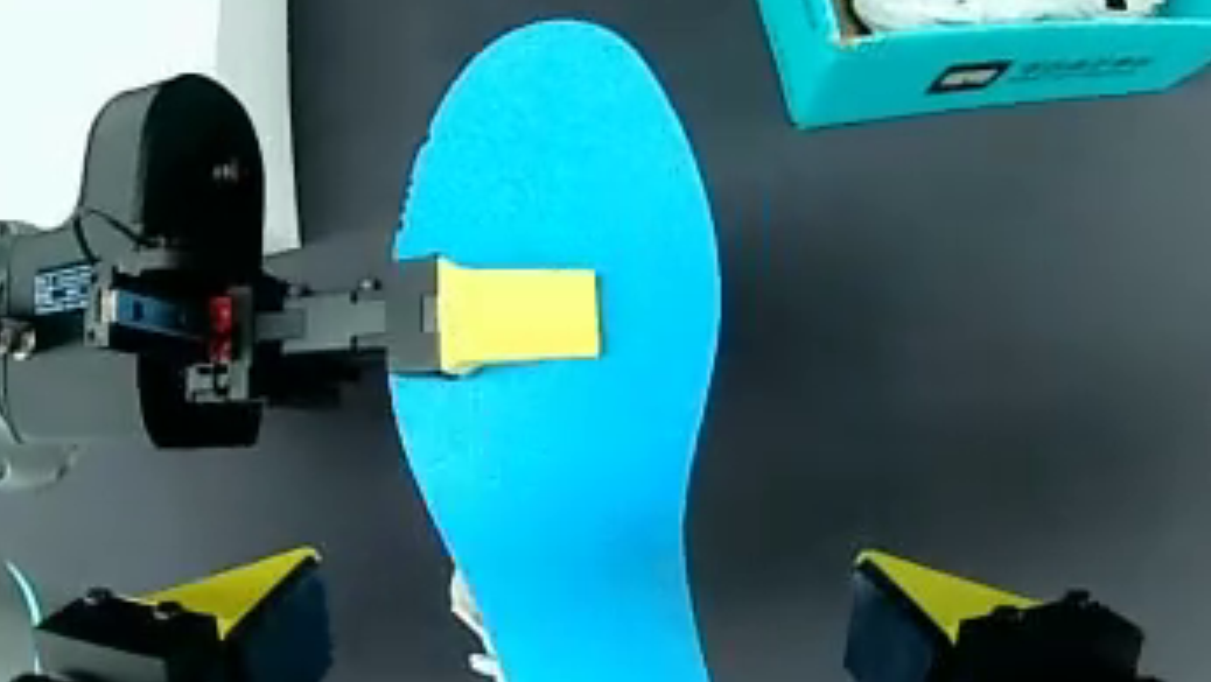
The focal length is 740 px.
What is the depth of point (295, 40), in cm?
59.9
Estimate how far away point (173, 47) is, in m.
0.454
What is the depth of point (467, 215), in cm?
19.5
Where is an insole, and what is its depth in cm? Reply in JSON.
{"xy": [558, 162], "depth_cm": 19.5}
